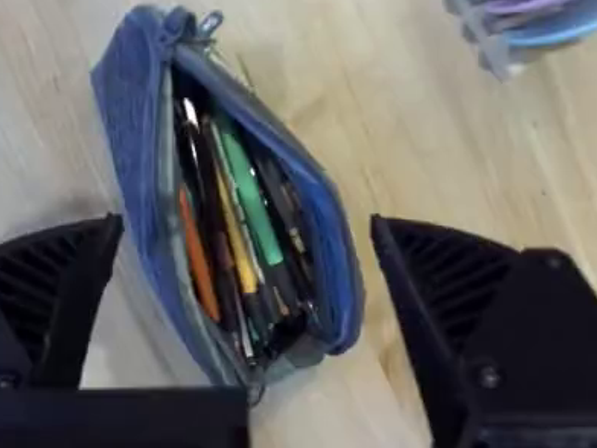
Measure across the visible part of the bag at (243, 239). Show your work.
Physical size ~ 23.5 cm
Edge pixels: (125, 17), (311, 365)
Size in pixels = sqrt((311 - 125)**2 + (365 - 17)**2) = 395 px
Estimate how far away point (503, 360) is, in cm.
11.4
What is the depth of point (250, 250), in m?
0.337
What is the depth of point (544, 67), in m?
0.430
